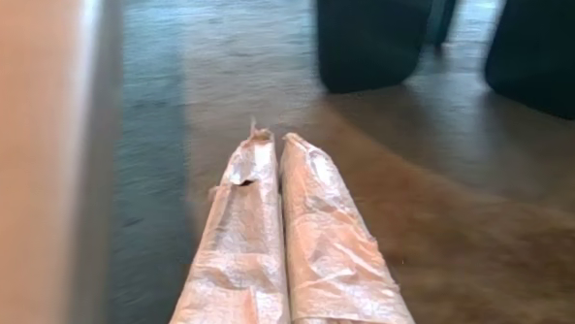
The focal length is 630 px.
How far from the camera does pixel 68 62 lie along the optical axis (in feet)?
1.963

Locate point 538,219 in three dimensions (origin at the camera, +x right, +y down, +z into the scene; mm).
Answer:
(425, 101, 1120)

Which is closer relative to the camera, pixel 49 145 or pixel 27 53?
pixel 49 145

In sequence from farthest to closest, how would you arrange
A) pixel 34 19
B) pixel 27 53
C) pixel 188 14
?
pixel 188 14 → pixel 34 19 → pixel 27 53

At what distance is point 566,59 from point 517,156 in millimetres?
224

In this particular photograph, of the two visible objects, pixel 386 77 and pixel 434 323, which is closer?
pixel 434 323

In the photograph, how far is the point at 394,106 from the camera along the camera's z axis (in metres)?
1.355

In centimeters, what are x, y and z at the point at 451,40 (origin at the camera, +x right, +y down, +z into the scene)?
(39.0, -29.4, 158.3)

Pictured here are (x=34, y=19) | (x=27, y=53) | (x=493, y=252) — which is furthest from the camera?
(x=493, y=252)

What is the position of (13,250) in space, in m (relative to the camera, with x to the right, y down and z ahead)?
(-0.187, 0.060, 0.404)

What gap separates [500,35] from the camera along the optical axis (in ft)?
4.444

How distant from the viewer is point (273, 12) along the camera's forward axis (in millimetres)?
1660

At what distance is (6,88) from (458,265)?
29.40 inches

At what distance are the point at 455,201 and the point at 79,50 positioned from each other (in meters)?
0.747

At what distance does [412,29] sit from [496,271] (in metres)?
0.550

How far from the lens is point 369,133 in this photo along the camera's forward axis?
1275 mm

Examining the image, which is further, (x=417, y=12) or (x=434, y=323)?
(x=417, y=12)

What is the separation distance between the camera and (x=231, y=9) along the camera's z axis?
5.426 ft

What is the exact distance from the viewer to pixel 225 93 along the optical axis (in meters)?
1.346

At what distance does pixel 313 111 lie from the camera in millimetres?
1320

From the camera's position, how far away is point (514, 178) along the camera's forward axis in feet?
3.949

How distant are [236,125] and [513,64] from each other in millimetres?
599

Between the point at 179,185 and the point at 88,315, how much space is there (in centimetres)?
68.8
